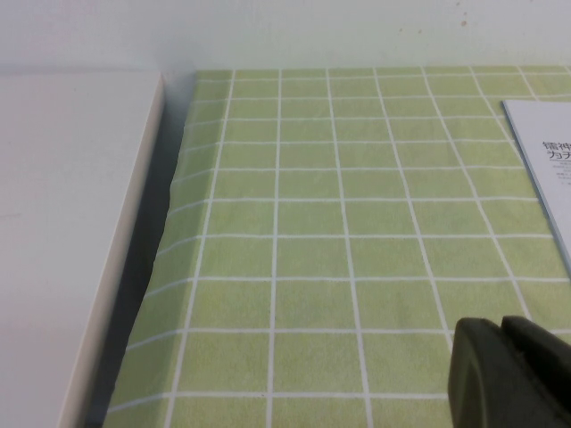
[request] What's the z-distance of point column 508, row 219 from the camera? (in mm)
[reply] 394 millimetres
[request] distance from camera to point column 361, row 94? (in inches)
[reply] 21.7 inches
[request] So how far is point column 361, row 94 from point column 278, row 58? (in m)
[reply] 0.109 metres
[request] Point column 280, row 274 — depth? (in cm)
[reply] 35.2 centimetres
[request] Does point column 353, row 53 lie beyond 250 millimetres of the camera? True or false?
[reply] true
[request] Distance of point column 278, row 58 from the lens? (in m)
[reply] 0.596 metres
